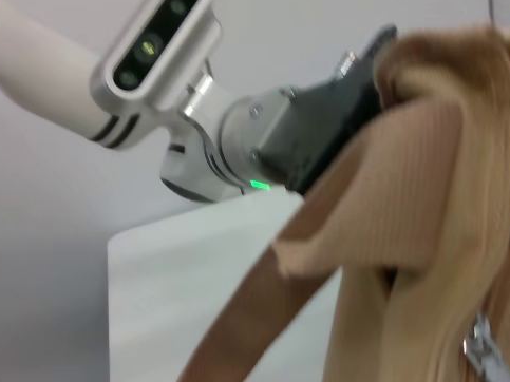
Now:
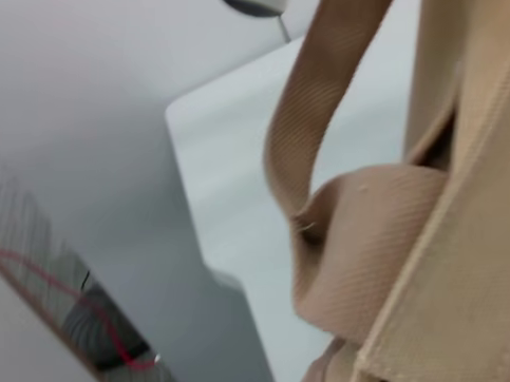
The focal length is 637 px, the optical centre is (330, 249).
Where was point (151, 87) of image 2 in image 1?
[98, 216]
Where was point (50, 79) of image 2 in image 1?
out of view
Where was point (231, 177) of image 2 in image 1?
[158, 326]
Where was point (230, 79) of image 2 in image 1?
[179, 219]
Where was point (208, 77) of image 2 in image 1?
[157, 214]
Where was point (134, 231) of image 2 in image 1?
[51, 354]
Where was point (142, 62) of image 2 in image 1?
[92, 193]
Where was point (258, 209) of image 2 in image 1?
[177, 368]
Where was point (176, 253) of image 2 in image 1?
[92, 381]
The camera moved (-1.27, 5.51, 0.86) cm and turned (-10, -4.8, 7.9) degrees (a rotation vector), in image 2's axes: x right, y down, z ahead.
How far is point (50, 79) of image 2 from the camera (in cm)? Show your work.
Match in image 1: out of view, so can't triangulate
Estimated depth ≈ 75.7 cm
